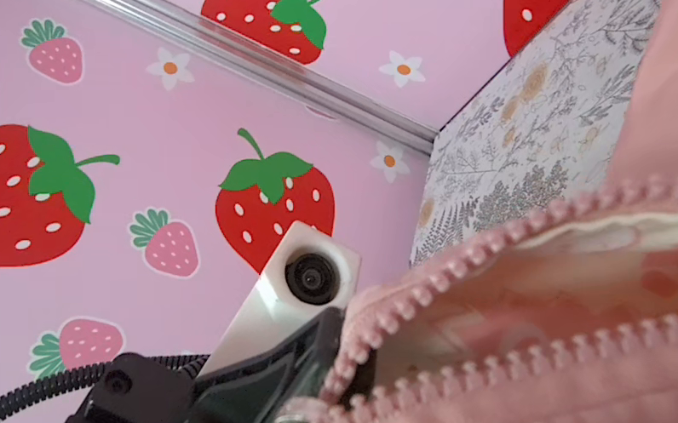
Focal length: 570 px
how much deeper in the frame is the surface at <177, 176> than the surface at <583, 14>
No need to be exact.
About 20cm
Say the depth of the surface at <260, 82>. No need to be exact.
About 83cm
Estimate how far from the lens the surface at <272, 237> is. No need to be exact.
About 76cm
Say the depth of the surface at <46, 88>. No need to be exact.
About 72cm
